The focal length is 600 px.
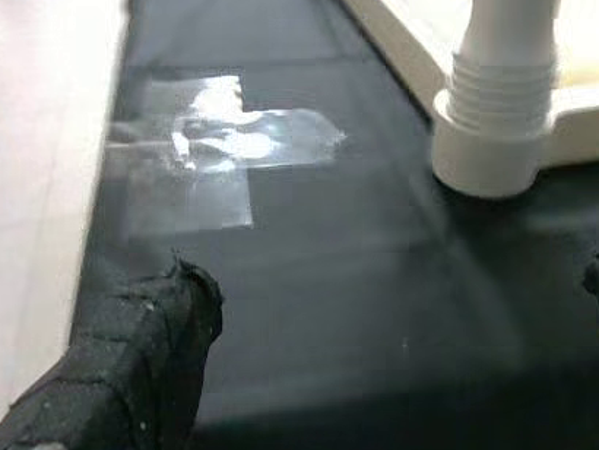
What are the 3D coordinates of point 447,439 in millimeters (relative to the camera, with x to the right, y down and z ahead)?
(44, 63, 170)

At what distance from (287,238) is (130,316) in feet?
0.46

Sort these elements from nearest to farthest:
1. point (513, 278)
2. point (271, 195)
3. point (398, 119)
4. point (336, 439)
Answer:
1. point (336, 439)
2. point (513, 278)
3. point (271, 195)
4. point (398, 119)

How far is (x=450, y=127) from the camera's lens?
0.22 meters

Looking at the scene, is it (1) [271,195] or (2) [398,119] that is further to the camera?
(2) [398,119]

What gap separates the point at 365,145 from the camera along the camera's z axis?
0.27m

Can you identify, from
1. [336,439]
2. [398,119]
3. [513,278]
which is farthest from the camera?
[398,119]

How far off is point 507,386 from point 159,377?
123 millimetres

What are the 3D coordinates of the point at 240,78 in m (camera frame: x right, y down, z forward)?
(-0.031, -0.079, 0.325)

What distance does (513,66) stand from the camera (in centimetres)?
19.8

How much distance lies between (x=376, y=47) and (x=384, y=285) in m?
0.20

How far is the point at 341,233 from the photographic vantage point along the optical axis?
22.0cm

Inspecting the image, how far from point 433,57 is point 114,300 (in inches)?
8.26

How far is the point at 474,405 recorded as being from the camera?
0.17 m

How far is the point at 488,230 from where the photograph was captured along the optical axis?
21.7 cm

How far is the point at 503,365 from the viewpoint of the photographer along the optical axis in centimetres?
16.9

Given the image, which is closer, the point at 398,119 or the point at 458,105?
the point at 458,105

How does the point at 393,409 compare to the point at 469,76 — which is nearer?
the point at 393,409

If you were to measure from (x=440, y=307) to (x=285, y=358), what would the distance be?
5.3 cm

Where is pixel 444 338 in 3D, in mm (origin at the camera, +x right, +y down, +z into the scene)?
(45, 35, 179)

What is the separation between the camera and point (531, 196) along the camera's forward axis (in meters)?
0.23

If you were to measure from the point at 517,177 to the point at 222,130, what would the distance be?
5.37 inches

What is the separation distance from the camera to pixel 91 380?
0.07 m
